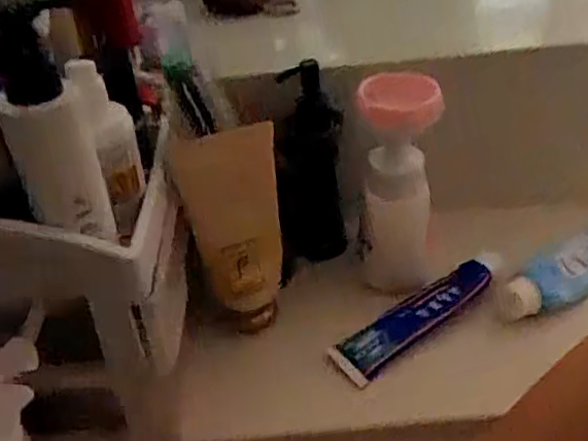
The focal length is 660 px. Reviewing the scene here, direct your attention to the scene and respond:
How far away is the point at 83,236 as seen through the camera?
365 mm

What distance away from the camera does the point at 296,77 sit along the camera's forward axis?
1.713 feet

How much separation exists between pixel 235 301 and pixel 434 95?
21.6cm

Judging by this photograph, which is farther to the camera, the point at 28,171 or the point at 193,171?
the point at 193,171

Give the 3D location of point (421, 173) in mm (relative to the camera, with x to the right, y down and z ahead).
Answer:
(101, -37, 524)

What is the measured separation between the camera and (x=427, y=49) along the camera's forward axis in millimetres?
1306

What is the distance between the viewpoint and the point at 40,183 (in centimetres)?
35.6

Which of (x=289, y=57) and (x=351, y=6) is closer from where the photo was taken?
(x=351, y=6)

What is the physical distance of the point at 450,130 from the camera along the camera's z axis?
1.679 feet

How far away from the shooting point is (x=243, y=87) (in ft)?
1.657

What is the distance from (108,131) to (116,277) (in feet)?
0.278

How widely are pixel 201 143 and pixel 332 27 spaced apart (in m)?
0.718

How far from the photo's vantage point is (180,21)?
74.0cm

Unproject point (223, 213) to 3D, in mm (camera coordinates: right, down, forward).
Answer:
(-51, -5, 484)

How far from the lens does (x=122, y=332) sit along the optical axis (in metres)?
0.412

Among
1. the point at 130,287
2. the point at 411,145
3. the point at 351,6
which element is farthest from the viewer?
the point at 351,6

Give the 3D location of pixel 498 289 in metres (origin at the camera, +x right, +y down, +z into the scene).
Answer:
(0.166, 0.055, 0.535)

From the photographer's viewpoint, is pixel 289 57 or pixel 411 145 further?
pixel 289 57

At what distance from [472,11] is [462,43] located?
0.266 ft

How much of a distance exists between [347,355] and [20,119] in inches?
11.38

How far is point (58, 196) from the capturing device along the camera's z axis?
0.361 metres

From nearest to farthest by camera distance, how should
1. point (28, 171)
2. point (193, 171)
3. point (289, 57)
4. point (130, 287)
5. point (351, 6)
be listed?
point (28, 171)
point (130, 287)
point (193, 171)
point (351, 6)
point (289, 57)

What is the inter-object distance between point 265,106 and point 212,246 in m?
0.121
